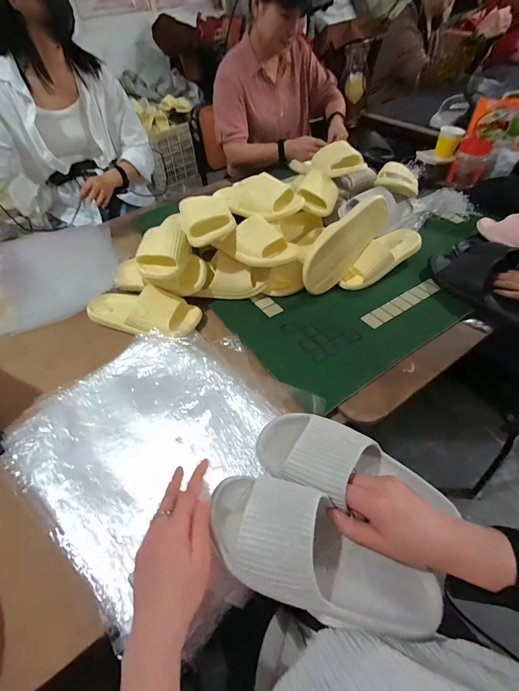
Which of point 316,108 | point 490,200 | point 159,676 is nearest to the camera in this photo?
point 159,676

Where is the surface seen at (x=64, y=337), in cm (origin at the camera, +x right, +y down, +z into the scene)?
(-41.8, -1.7, 69.3)

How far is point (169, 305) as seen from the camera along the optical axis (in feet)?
2.268

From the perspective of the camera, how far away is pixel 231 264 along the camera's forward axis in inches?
28.05

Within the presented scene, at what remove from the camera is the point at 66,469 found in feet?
1.586

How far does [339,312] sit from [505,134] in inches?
35.27

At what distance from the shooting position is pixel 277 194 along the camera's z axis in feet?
2.498

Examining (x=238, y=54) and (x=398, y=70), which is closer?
(x=238, y=54)

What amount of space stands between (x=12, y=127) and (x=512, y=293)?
1.460 m

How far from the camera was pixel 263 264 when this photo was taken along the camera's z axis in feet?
2.235

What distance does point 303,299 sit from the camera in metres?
0.729

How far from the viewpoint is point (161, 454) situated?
498 millimetres

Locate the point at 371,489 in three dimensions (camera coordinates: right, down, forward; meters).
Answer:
(0.123, 0.160, 0.357)

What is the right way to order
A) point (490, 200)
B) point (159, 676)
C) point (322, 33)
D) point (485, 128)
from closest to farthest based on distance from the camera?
point (159, 676) → point (485, 128) → point (490, 200) → point (322, 33)

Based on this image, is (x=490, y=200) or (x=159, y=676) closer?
(x=159, y=676)

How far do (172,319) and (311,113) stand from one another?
4.293 ft

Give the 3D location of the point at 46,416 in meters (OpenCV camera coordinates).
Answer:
(-0.361, 0.120, 0.547)

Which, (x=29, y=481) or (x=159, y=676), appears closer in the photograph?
(x=159, y=676)

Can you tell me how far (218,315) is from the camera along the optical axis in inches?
28.47

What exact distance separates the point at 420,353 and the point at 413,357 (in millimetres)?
18

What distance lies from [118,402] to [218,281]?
0.321 meters

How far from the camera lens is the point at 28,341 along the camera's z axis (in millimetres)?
654

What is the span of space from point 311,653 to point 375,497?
0.207 meters
